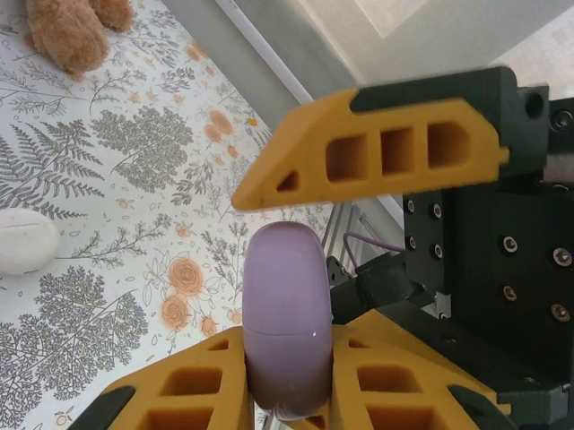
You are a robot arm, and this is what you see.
1. Determine the additional camera distance of the surface at (x=209, y=300) over the purple case at (x=287, y=323).
A) 47 centimetres
B) 29 centimetres
C) 75 centimetres
B
2. Determine the additional camera distance of the surface at (x=74, y=95) over the surface at (x=522, y=269).
A) 49 centimetres
B) 90 centimetres
C) 26 centimetres
C
3. Determine the additional camera distance of the surface at (x=316, y=228) over the surface at (x=322, y=345).
A) 136 centimetres
B) 53 centimetres
C) 85 centimetres
B
4. How far is the surface at (x=410, y=147) from me, looking through this camera?
A) 15 centimetres
B) 27 centimetres
C) 8 centimetres
C
5. Does the gap between the lens and the surface at (x=160, y=273) exceed 20 centimetres?
A) No
B) Yes
B
